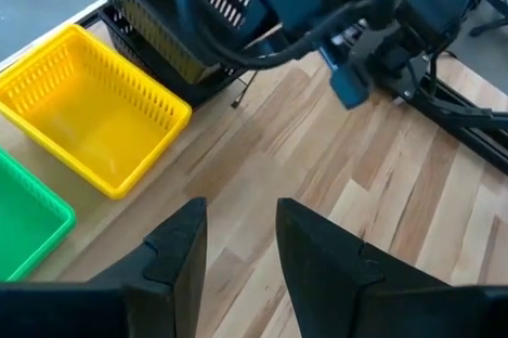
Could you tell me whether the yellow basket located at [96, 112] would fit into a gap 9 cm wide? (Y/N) N
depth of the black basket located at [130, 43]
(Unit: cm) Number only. 40.4
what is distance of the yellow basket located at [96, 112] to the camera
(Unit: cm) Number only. 38.3
